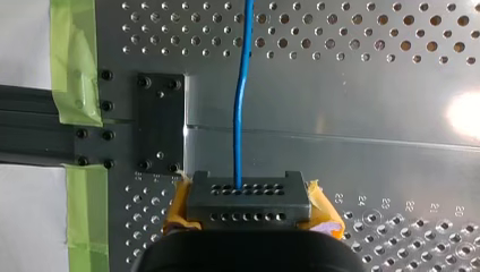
Input: how long is the thing, the black screwed plate
(Unit: millimeters) A rough figure will do. Format: JSON
Output: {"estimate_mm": 96}
Input: What's the camera's distance to the black screwed plate in millimeters? A rough figure will do. Format: JSON
Output: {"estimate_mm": 331}
